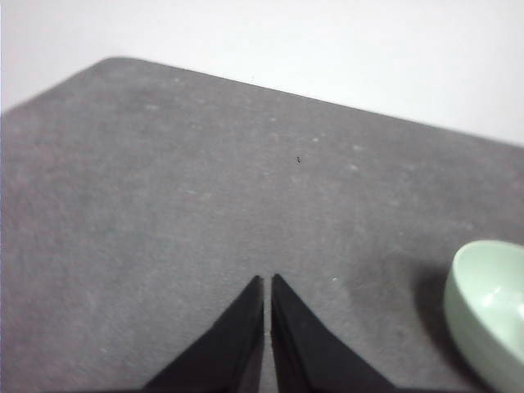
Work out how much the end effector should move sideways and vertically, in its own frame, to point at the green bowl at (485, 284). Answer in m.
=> right by 0.175 and down by 0.102
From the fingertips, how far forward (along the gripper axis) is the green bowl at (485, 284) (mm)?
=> 154
